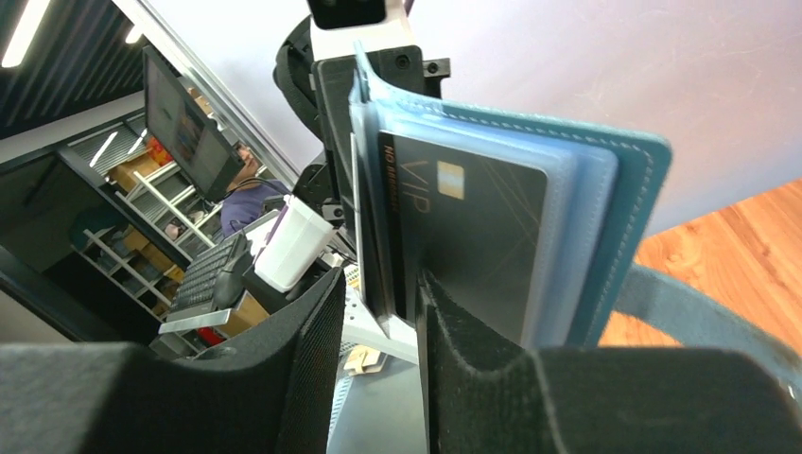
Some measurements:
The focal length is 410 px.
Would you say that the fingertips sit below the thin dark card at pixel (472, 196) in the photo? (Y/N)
Y
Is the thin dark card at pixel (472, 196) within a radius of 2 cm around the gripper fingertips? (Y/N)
N
